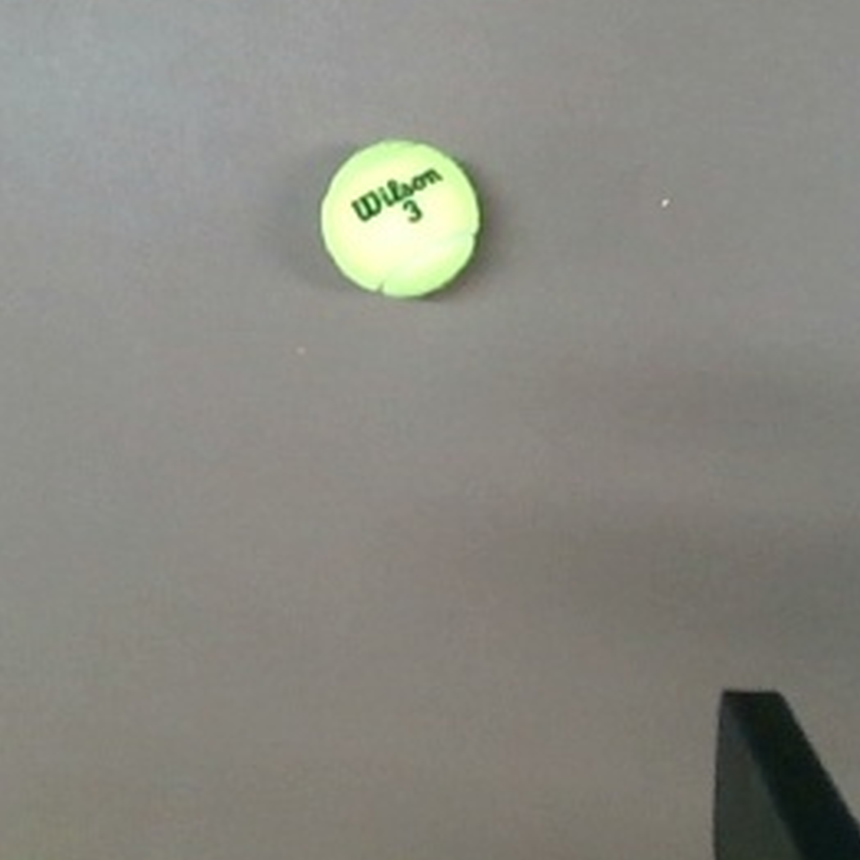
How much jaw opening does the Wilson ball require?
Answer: roughly 6.9 cm
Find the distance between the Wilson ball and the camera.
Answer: roughly 53.6 cm
